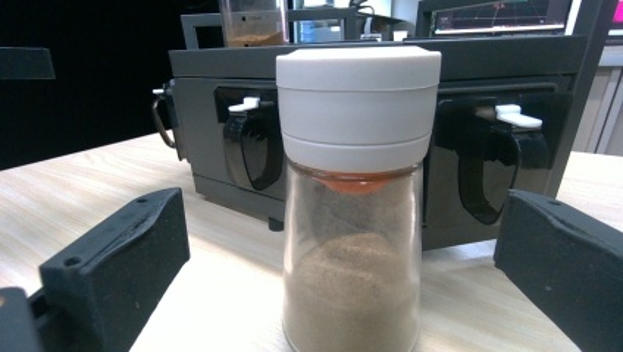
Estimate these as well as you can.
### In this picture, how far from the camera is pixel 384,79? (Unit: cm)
Close to 9.4 centimeters.

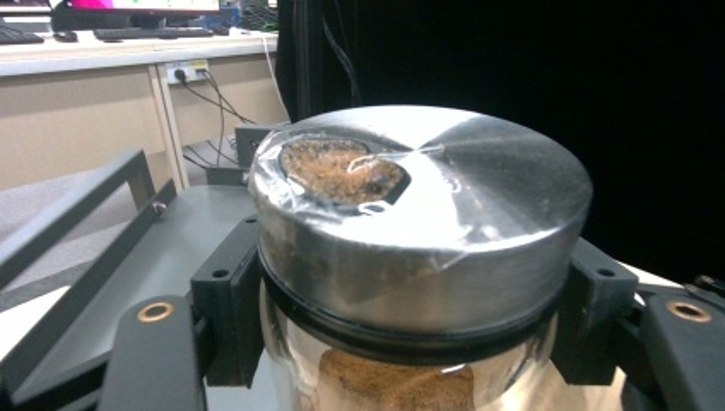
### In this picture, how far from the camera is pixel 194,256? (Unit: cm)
Close to 28.0 centimeters.

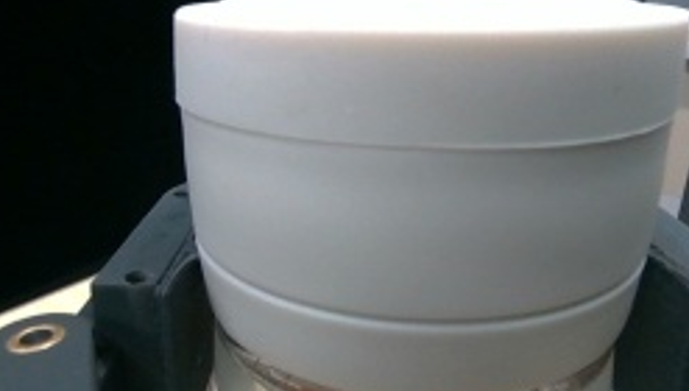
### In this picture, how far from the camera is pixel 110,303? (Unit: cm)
Close to 7.2 centimeters.

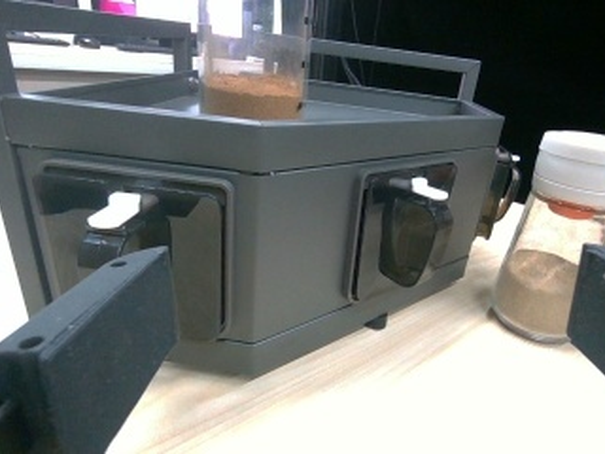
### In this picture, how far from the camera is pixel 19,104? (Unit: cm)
Close to 15.1 centimeters.

